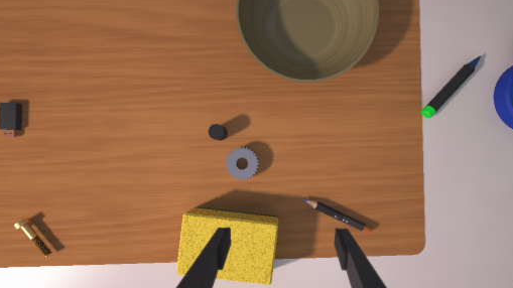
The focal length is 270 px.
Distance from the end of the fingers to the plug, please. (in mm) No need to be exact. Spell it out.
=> Three hundred eighty-eight millimetres.
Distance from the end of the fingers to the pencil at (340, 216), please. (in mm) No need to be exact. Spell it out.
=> Two hundred twelve millimetres.
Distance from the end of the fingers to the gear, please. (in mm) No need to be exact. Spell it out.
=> Two hundred three millimetres.
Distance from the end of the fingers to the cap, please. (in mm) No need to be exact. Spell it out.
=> Two hundred nine millimetres.
